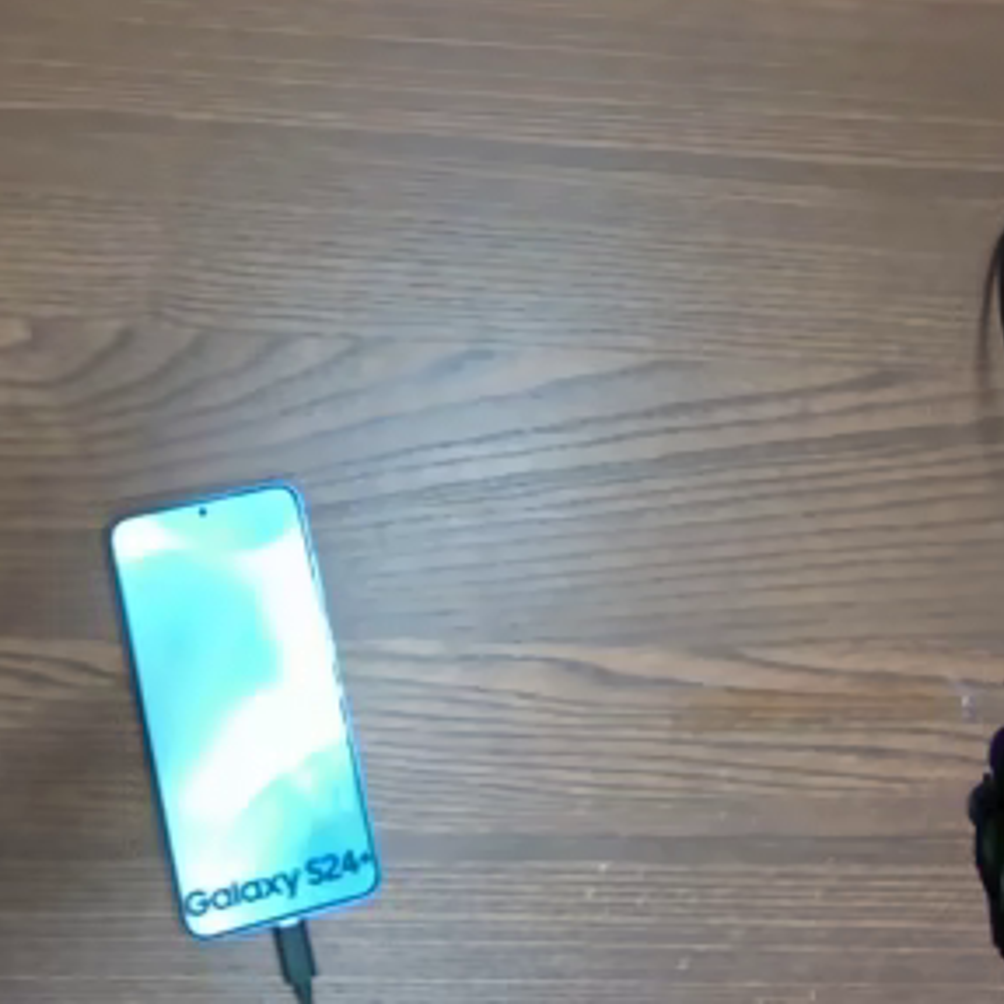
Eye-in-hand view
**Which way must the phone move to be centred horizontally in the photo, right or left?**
right

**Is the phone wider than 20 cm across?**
No

